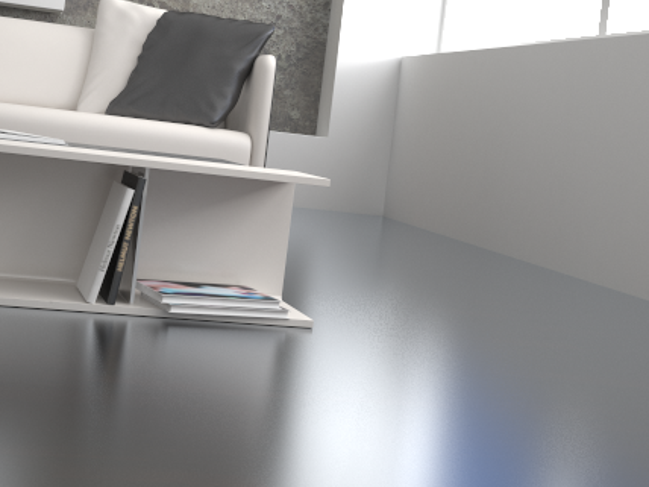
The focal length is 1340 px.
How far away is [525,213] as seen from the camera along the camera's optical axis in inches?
209

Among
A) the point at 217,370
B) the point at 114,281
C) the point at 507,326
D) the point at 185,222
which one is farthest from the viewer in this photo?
the point at 507,326

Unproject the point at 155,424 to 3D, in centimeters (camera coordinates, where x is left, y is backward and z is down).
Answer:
(22, -181, 24)

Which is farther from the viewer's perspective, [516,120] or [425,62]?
[425,62]

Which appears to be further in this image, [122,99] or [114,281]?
[122,99]

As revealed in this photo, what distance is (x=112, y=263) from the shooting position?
2.76 metres

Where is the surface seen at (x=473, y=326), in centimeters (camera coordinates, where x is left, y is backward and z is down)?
(-35, -315, 19)

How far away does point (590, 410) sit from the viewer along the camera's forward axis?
2265 mm

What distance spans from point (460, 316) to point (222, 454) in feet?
5.56

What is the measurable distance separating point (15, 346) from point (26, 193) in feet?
2.42

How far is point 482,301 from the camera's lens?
371cm

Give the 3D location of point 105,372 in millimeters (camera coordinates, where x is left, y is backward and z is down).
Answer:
(341, -2116, 199)

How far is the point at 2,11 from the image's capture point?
22.8 ft

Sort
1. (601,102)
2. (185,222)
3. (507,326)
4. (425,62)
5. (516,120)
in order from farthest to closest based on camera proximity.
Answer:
(425,62), (516,120), (601,102), (507,326), (185,222)

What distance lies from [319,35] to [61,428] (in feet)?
19.0

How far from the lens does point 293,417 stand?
194 centimetres

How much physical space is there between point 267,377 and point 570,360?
32.8 inches

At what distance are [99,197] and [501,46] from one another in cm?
370

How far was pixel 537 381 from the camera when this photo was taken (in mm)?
2491

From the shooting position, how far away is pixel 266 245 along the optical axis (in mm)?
3075

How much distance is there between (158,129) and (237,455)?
295 centimetres

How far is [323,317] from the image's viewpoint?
9.88 feet

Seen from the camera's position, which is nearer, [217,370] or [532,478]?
[532,478]
